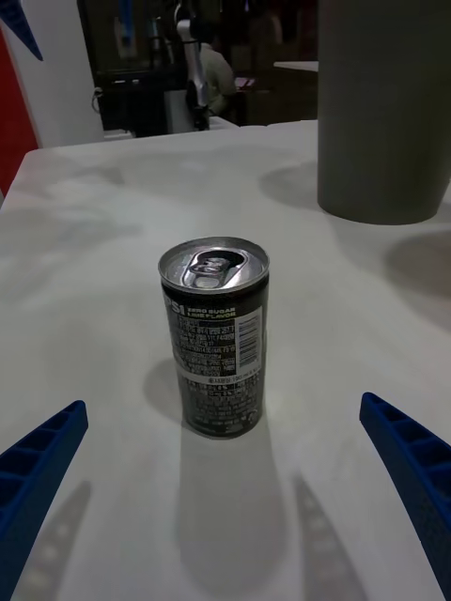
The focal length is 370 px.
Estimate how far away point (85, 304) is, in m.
0.32
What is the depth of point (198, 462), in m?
0.19
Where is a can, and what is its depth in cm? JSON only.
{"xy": [216, 305], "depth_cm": 15.4}
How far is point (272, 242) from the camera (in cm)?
41.2
